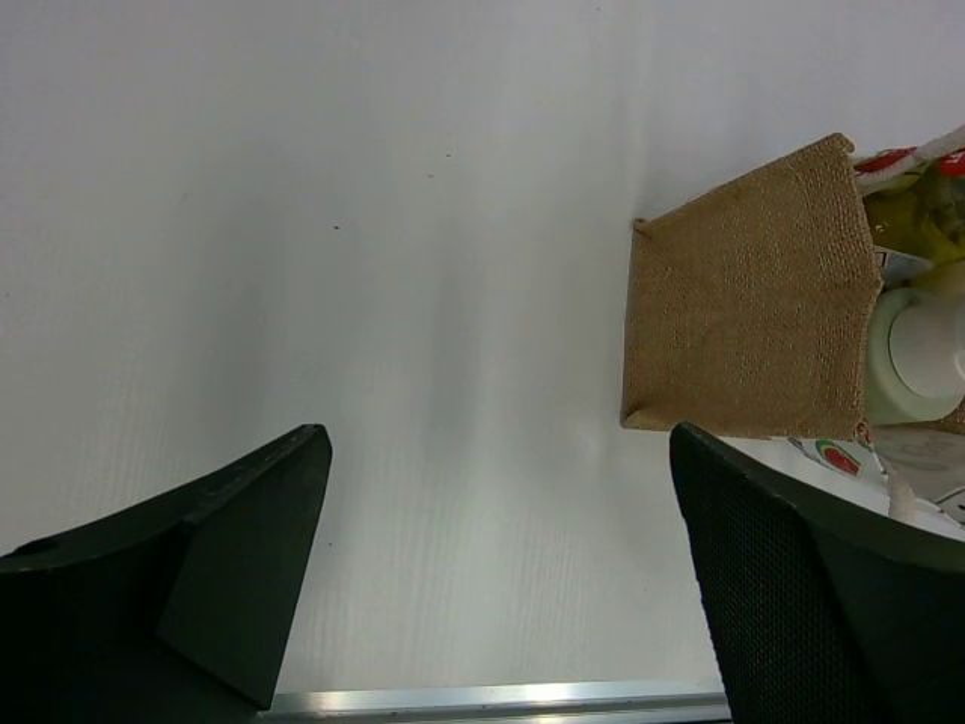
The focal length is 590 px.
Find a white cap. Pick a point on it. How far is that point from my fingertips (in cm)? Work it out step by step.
Where the fingertips would meet: at (494, 439), depth ≈ 14.9 cm
White cap: at (926, 343), depth ≈ 27.8 cm
Forward = object depth - fingertip depth = 27.8 - 14.9 = 12.9 cm
Right of the fingertips ≈ 20.7 cm
Down from the fingertips ≈ -2.9 cm
Straight-line distance = √(forward² + right² + down²) = √(12.9² + 20.7² + (-2.9)²) = 24.6 cm
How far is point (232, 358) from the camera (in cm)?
31.7
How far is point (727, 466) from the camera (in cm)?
11.1
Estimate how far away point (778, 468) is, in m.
0.42
